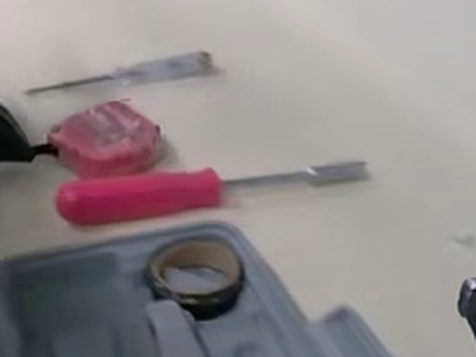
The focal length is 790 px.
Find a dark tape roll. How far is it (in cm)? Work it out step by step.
Position in the image: (187, 254)
Edge pixels: (145, 278), (242, 278)
Apparent span = 242 - 145 = 97 px
True span ~ 4.2 cm
Distance from the camera = focal length * true span / apparent span = 790 * 4.2 / 97 = 34.2 cm
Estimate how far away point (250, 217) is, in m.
0.403
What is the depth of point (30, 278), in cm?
34.7
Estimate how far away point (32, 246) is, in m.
0.386
